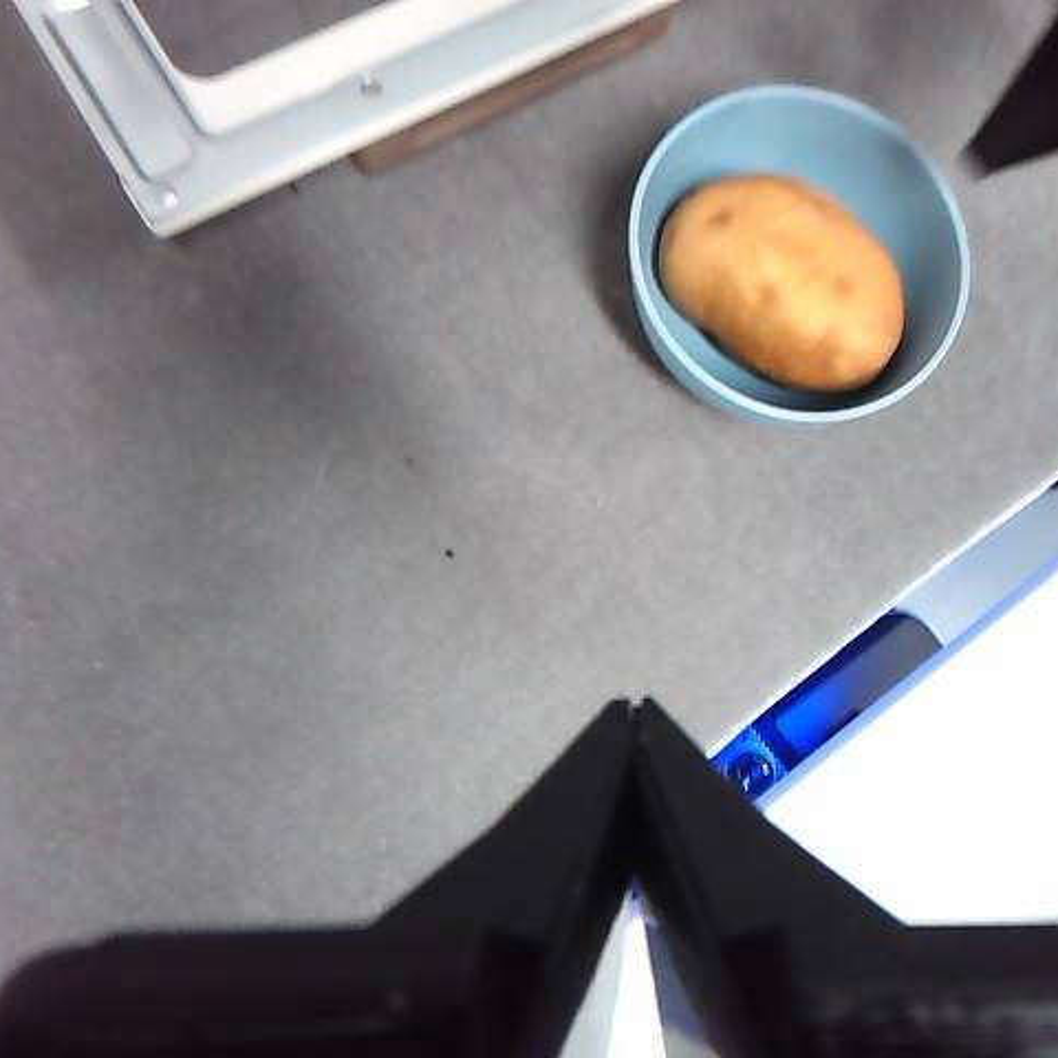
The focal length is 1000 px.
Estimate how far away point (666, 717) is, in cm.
12.4
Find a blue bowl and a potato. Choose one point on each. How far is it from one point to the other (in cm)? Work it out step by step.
Blue bowl: at (823, 137), depth ≈ 36.4 cm
Potato: at (770, 263), depth ≈ 33.4 cm
Difference across the image ≈ 5.8 cm
Depth difference = 36.4 − 33.4 = 3.0 cm
Straight-line distance = √(difference across the image² + depth difference²) = √(5.8² + 3.0²) = 6.5 cm
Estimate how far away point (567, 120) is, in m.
0.395
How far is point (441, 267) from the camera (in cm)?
37.4
